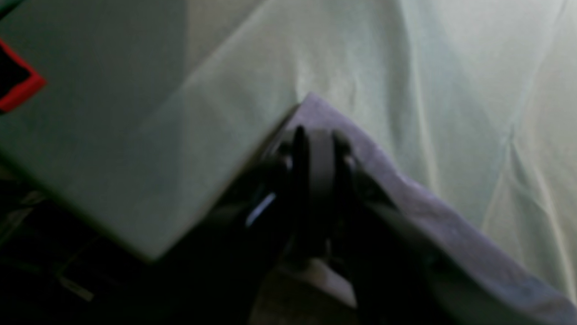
Between the table @ (445, 48) and the t-shirt @ (445, 232), the one closer to the camera is the t-shirt.
Relative to the camera, the point at (132, 70) sits at a depth of 20.3 centimetres.
Taking depth into account, the t-shirt @ (445, 232) and the table @ (445, 48) are 16.6 centimetres apart.
Measured from the camera, the point at (407, 87) is 24.8 centimetres away.
The z-distance from the camera to the point at (136, 133) is 19.5 centimetres.
Comparing how far the point at (119, 195) and the point at (481, 181) are from the camera, the farther is the point at (481, 181).
The point at (407, 87) lies at a distance from the point at (481, 181) of about 10.2 centimetres.
Seen from the camera, the point at (13, 147) lies at a depth of 17.8 centimetres.
